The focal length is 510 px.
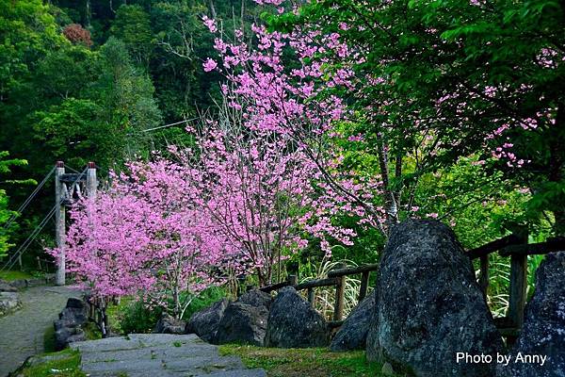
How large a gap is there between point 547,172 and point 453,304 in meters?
1.05

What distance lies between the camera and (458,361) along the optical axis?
328 cm

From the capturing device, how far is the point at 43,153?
2634 centimetres

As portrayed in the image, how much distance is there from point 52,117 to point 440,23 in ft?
84.2

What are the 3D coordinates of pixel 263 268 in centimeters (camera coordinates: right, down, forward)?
(-36, 146, 939)

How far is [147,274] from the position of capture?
451 inches

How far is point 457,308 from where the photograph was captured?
341 centimetres

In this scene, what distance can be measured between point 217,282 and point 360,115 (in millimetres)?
6783

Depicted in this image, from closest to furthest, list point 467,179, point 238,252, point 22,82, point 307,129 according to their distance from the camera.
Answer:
point 467,179, point 307,129, point 238,252, point 22,82

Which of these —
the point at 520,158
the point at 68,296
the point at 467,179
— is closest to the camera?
the point at 520,158

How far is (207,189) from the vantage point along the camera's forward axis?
11.3 metres

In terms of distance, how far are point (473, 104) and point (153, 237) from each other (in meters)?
9.59

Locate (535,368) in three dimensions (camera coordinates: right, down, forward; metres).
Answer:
(1.28, 0.91, 2.59)

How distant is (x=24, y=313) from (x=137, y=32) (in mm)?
23833

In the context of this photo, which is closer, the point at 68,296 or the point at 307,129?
the point at 307,129

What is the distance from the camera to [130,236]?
1196 centimetres

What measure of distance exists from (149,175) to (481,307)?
1098 centimetres

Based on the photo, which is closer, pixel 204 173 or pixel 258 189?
pixel 258 189

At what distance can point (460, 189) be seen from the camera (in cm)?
447

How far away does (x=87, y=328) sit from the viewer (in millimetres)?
12758

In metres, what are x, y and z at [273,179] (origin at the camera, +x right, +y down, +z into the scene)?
(-0.16, -0.16, 9.32)

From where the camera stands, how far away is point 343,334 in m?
4.75

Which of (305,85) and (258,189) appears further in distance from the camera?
(258,189)
